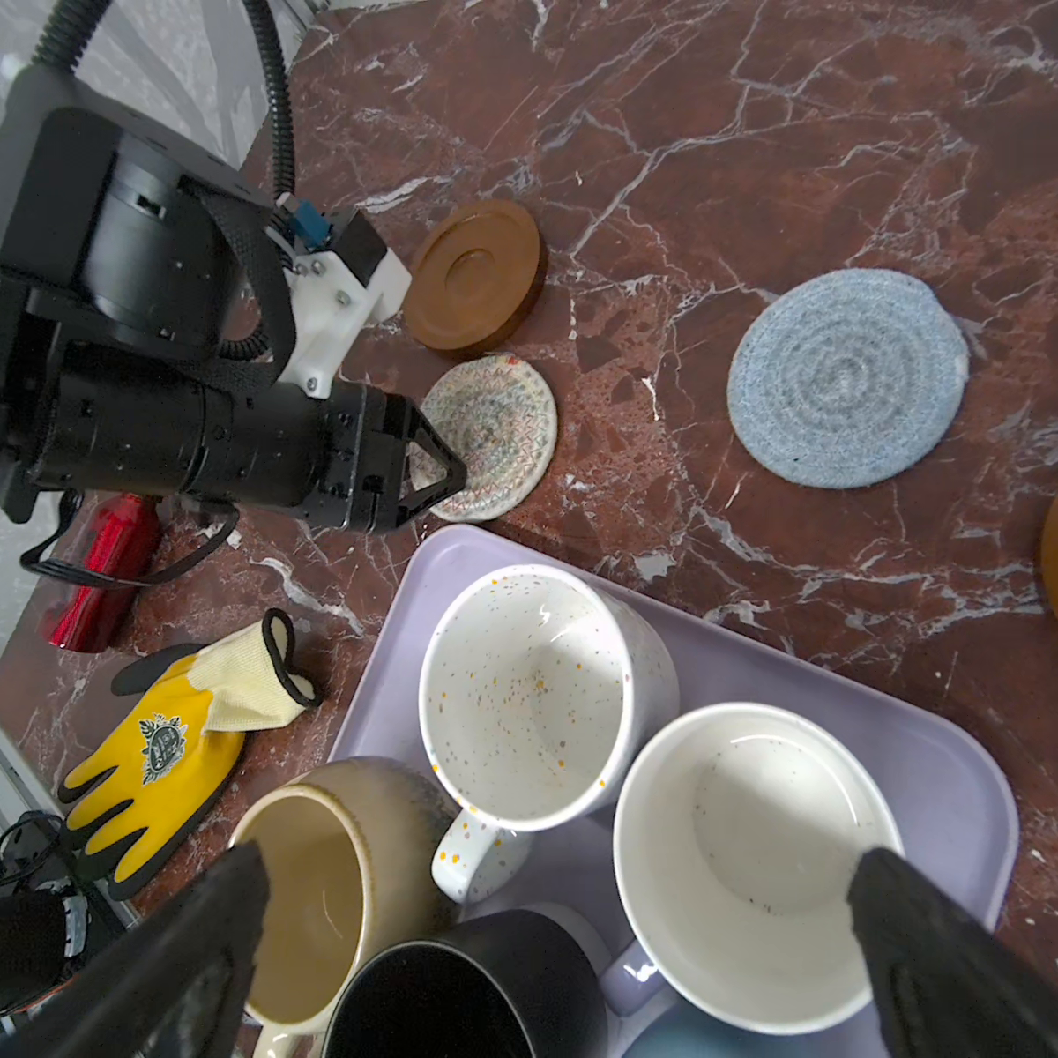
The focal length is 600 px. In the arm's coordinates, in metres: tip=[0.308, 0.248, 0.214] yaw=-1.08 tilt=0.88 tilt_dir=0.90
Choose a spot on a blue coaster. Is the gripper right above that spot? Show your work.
Blue coaster: at (850, 365)
Going straight down, the gripper lands at: (736, 790)
Error right in the image ≈ 0.073 m
Error up in the image ≈ 0.181 m
Image right, in the arm's axes = (cos(yaw), sin(yaw)) = (cos(-1.08), sin(-1.08)) = (0.471, -0.882)
Image up, in the arm's axes = (-sin(yaw), cos(yaw)) = (0.882, 0.471)
Move = error right × image right + error up × image up = 0.073 × (0.471, -0.882) + 0.181 × (0.882, 0.471) = (0.194, 0.021) m
Target = tip + move = (0.308, 0.248) + (0.194, 0.021) = (0.502, 0.269) m
Length of the move = √(0.194² + 0.021²) = 0.195 m
Lined up (within 0.02 m)? 0.195 ≥ 0.02, so no
